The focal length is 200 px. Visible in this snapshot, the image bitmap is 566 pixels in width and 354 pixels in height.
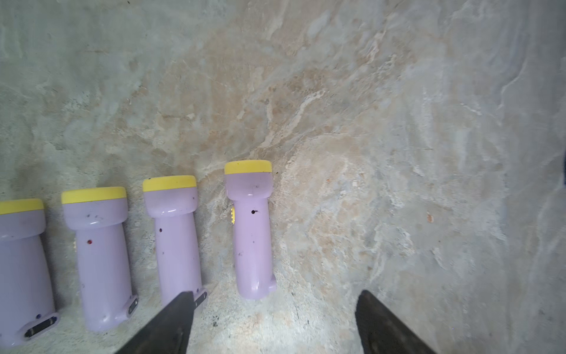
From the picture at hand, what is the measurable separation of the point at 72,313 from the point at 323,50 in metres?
0.369

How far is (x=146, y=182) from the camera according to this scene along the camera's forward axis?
16.7 cm

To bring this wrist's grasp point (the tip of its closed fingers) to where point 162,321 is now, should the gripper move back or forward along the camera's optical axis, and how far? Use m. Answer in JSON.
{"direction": "back", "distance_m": 0.017}

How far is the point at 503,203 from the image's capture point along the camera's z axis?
222 millimetres

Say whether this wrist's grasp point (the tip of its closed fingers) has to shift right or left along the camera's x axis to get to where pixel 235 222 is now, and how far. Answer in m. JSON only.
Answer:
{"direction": "left", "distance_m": 0.036}

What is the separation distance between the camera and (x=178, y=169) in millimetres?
206

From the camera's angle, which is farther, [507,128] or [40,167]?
[507,128]

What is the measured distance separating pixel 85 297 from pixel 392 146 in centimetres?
32.5

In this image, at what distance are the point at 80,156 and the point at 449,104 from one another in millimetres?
398

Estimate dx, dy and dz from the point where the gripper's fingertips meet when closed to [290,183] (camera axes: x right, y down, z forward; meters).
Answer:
(0.016, -0.053, 0.117)

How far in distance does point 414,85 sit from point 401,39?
0.051 m

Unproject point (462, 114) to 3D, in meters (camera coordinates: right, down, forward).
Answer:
(0.211, -0.075, 0.222)

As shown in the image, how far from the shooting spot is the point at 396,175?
0.218 metres

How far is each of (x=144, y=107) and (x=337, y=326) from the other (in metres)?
0.297

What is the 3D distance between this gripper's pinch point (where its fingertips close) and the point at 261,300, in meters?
0.132

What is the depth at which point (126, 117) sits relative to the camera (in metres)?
0.204

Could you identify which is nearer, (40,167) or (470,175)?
(40,167)

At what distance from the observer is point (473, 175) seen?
0.221 meters

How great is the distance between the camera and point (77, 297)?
20.2 centimetres

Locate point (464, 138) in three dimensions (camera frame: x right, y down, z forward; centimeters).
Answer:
(21.3, -5.0, 22.2)

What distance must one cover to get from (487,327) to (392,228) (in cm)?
15.0

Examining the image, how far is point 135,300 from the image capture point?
195 mm

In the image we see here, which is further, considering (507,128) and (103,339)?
(507,128)

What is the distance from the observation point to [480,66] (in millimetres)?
224

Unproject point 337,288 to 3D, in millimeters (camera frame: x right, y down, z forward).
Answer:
(67, 103, 213)
